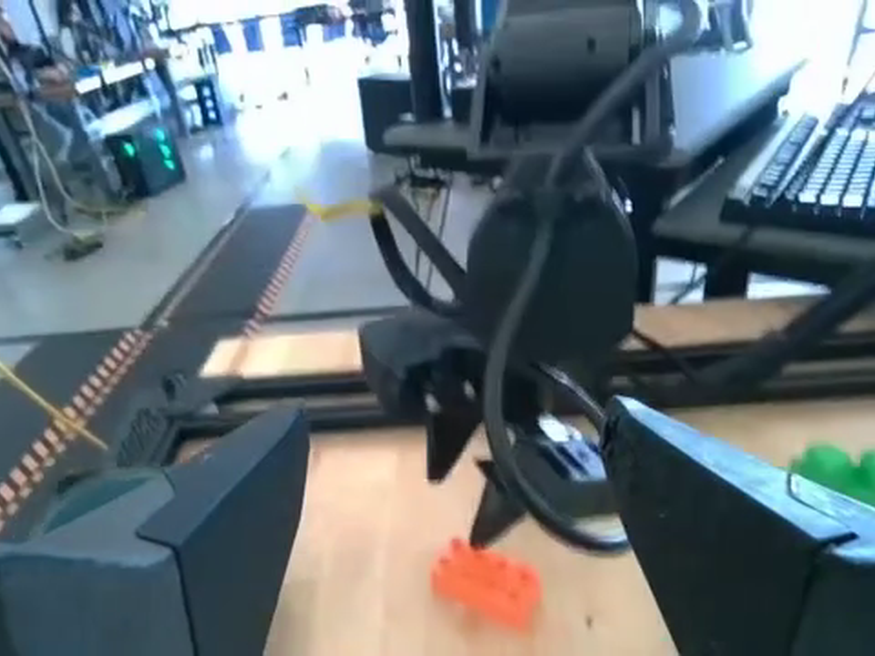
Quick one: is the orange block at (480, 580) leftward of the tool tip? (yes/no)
no
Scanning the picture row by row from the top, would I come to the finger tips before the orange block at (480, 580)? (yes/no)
yes
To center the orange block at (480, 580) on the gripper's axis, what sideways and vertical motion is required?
right 1.6 inches, down 8.6 inches
